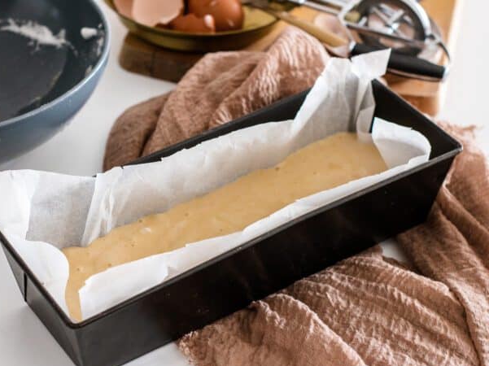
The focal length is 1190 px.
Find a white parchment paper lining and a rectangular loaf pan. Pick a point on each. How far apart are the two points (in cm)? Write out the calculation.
White parchment paper lining: at (180, 181), depth ≈ 72.9 cm
Rectangular loaf pan: at (251, 257), depth ≈ 67.7 cm
Gap across the image ≈ 6.0 cm
Depth gap = 72.9 − 67.7 = 5.2 cm
Straight-line distance = √(gap across the image² + depth gap²) = √(6.0² + 5.2²) = 7.9 cm
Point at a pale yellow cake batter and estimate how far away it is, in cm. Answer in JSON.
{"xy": [226, 208], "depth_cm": 72.9}
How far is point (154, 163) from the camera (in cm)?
71.6
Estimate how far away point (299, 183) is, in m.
0.75
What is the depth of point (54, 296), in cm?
65.3
